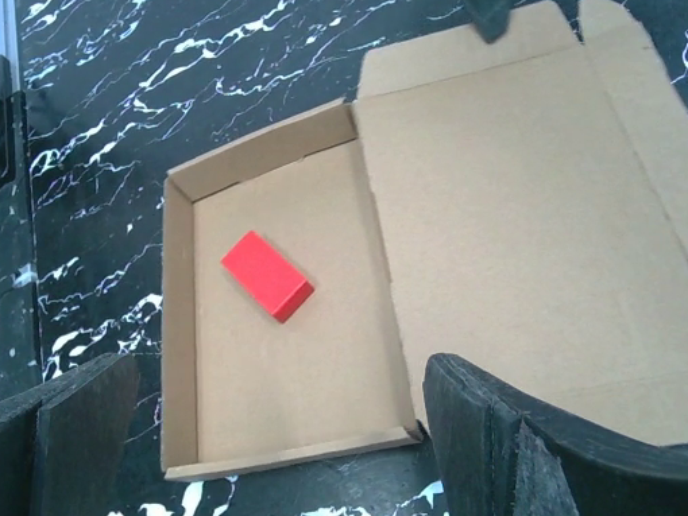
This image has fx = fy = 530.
Prompt: Does the red block near (263, 272) have a width larger than 0.6in? Reply YES or NO.
Response: YES

Prompt: Horizontally in the photo, is the path from the red block near (263, 272) to the box near (514, 206) to the right or to the left?
Response: right

